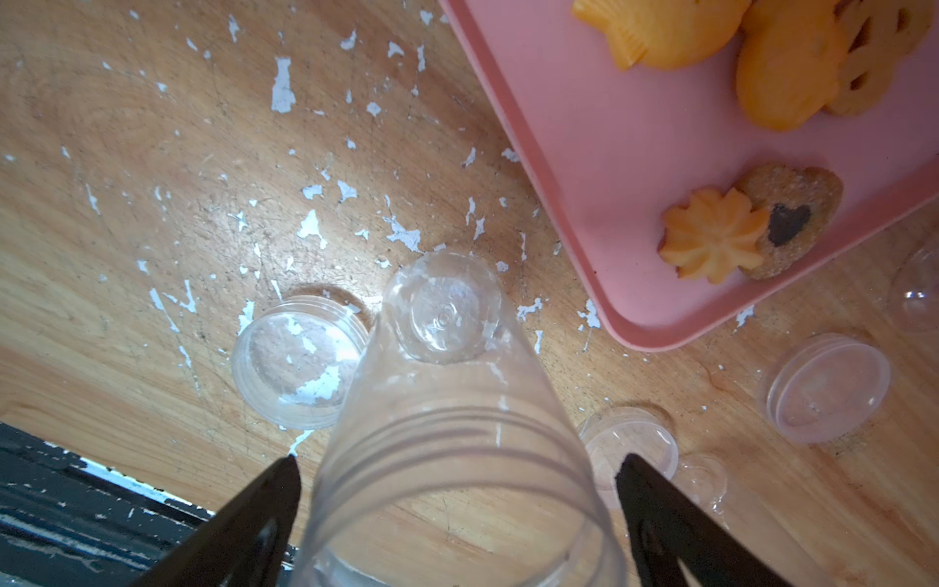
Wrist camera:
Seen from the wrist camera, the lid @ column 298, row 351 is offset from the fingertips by 87 millimetres left.
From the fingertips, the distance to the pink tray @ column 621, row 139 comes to 144 millimetres.
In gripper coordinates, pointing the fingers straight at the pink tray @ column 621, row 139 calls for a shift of 72 millimetres right and 77 millimetres up.
